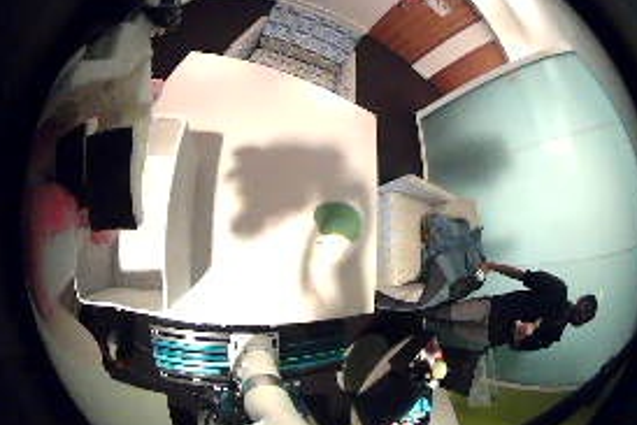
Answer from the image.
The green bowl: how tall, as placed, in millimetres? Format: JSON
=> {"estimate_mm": 89}
